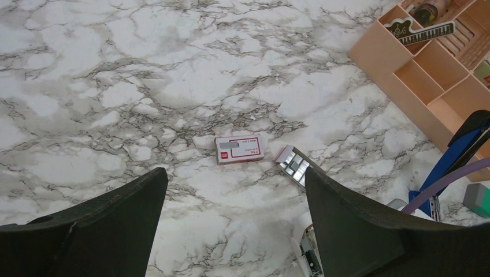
gripper tip distance to the red-and-white box at (238, 149):
21.4cm
measured fingertip distance to the blue stapler at (472, 135):
36.5cm
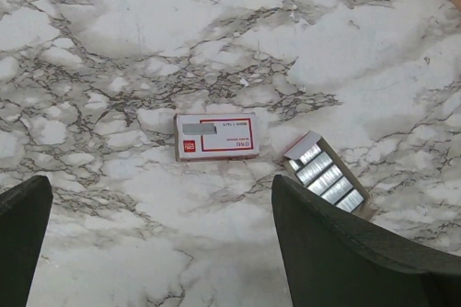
gripper tip distance to the red-and-white box at (214, 136):
18.4cm
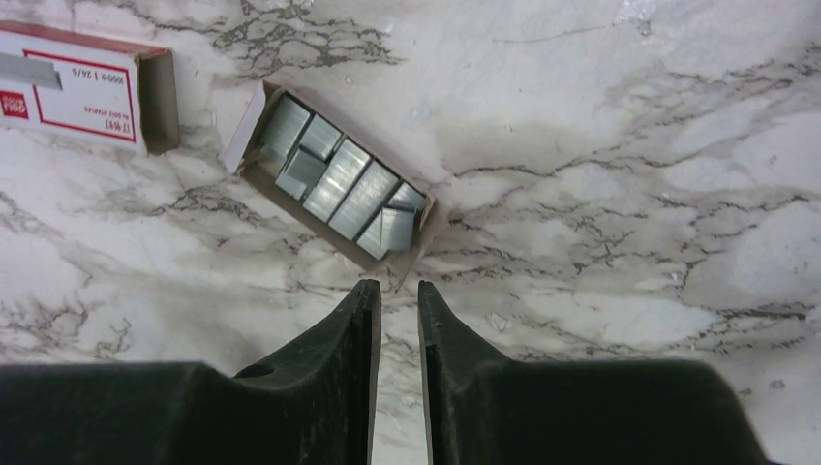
gripper tip distance to the box at (86, 84):
13.7cm
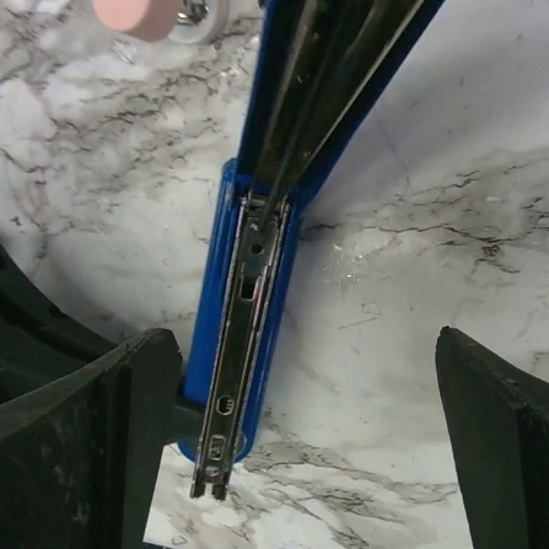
gripper tip distance to the blue stapler at (348, 19):
8.2cm
